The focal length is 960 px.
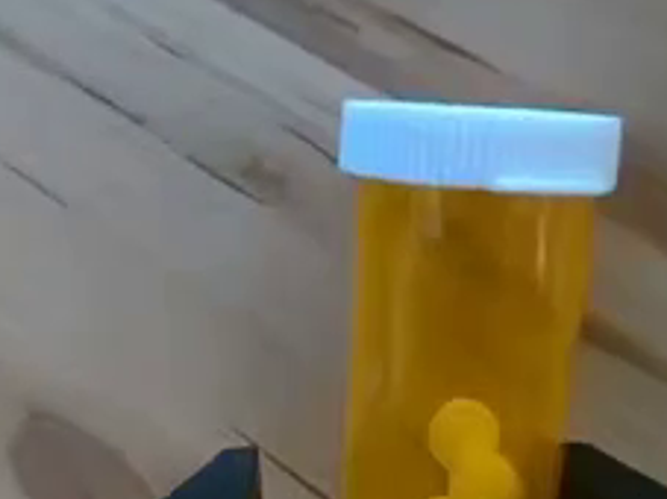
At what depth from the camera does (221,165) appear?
4.44 inches

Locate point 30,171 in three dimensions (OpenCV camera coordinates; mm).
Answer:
(-38, -10, 120)

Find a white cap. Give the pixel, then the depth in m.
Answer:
(480, 151), 0.089 m

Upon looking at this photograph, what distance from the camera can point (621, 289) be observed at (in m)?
0.102

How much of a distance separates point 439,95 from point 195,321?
1.57 inches

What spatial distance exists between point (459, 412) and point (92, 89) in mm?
59

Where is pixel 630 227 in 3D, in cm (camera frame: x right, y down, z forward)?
(3.1, -0.2, 10.1)

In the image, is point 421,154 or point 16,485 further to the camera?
point 16,485

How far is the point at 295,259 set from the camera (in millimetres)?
112

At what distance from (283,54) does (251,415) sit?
0.043 meters

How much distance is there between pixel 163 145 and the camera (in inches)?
4.51

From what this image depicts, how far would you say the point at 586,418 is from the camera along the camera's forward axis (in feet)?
0.342

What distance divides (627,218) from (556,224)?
0.039 ft

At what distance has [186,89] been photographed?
0.113 metres

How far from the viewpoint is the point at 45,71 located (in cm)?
11.8

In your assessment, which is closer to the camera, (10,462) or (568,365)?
(568,365)

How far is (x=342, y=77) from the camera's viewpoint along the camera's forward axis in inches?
4.24
